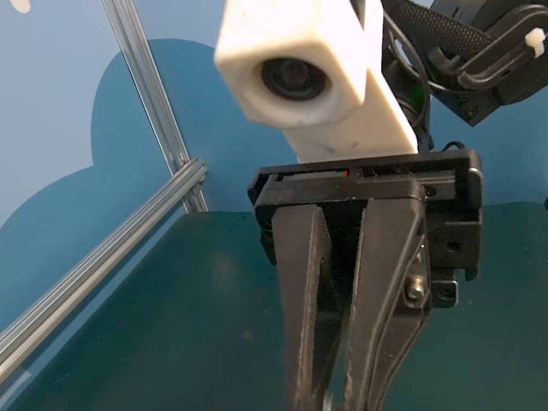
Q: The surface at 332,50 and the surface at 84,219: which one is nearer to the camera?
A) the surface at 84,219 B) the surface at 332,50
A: B
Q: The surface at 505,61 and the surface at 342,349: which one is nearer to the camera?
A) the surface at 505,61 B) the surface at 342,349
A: B
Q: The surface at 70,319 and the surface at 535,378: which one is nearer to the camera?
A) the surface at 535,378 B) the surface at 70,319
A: A
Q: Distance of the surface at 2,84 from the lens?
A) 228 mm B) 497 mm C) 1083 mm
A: B
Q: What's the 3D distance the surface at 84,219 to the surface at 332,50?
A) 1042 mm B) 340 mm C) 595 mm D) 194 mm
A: C
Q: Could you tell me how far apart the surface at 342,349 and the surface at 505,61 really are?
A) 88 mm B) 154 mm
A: B
